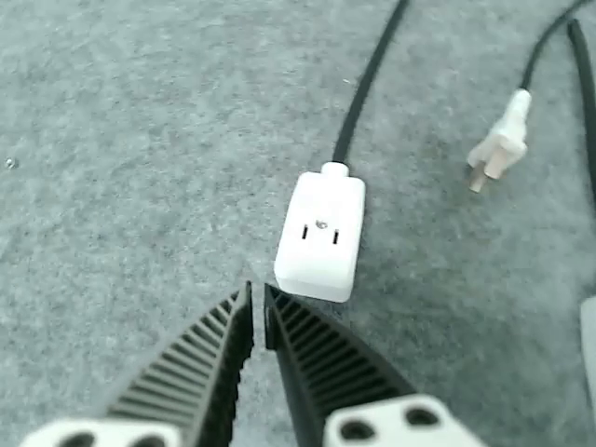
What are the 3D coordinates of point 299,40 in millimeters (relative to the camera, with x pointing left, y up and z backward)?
(-1, 96, -220)

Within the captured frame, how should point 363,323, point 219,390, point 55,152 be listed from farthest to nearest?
point 55,152, point 363,323, point 219,390

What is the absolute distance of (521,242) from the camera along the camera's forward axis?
172mm

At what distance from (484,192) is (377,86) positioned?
0.072m

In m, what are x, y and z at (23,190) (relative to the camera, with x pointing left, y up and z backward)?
(0.134, 0.017, -0.207)

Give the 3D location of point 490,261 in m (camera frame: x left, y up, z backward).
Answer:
(-0.078, -0.015, -0.170)

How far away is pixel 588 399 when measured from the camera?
0.150 meters

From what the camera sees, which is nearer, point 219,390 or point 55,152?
point 219,390

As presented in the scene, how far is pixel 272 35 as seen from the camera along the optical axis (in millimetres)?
223

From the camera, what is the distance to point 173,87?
218mm

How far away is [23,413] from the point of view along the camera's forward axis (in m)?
0.171

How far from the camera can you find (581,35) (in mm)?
201

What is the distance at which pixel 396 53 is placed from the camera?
0.688 feet

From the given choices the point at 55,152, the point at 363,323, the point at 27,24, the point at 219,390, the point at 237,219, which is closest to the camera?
the point at 219,390

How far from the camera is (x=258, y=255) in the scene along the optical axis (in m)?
0.182

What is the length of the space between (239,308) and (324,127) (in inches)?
4.58

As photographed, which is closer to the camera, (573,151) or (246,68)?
(573,151)

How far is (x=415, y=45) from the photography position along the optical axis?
21.0cm

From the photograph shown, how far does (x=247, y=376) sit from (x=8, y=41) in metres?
0.236

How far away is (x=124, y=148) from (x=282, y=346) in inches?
5.83

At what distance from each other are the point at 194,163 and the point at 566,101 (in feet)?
0.570

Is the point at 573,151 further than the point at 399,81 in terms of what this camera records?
No

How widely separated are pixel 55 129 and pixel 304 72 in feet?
0.431
